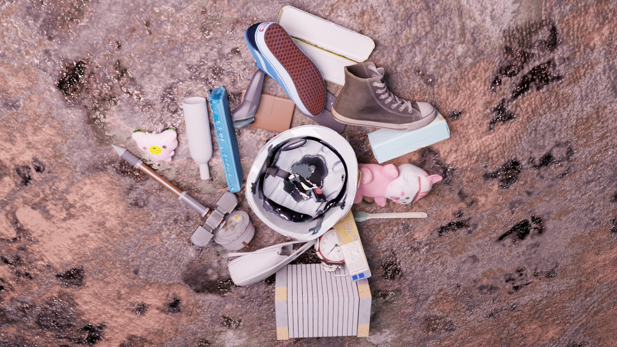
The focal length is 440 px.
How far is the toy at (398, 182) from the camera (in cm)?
106.6
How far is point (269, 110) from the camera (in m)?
1.010
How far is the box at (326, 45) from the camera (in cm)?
94.1
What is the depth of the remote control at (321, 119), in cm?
102.8
